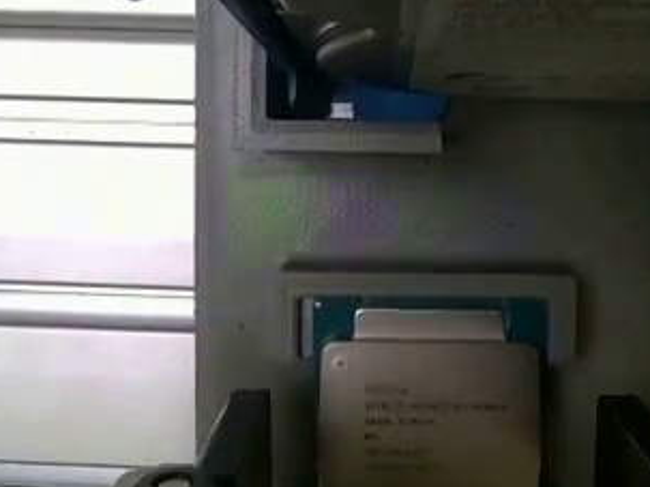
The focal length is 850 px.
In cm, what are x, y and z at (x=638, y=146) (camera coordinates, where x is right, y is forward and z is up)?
(6.2, 16.4, 1.9)

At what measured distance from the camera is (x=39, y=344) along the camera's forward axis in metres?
0.19

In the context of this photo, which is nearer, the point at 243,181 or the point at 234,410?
the point at 234,410

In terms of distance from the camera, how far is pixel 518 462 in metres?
0.16

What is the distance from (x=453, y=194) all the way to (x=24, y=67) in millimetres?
94

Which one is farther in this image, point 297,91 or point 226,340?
point 226,340

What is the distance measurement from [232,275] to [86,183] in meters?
0.04

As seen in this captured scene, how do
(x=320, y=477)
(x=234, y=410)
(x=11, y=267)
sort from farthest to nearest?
(x=11, y=267), (x=320, y=477), (x=234, y=410)

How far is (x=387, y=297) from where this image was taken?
163 mm

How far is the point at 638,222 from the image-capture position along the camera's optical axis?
0.17 m

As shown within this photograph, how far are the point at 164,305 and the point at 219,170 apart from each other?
1.30 inches

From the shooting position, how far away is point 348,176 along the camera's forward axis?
16.9 cm

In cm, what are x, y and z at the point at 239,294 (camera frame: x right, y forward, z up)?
(-1.7, 17.4, -1.0)

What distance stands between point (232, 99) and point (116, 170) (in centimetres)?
3.1

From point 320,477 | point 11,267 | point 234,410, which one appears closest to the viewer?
point 234,410

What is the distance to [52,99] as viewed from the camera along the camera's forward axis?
180 millimetres

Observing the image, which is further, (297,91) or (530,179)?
(530,179)

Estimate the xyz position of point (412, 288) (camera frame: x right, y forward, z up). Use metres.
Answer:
(0.017, 0.162, -0.008)

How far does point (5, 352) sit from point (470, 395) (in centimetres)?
10.0

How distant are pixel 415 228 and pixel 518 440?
0.147 ft

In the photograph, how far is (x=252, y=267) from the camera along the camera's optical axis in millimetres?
173

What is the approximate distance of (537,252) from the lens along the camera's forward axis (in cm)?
16.8

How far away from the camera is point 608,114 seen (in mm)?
164
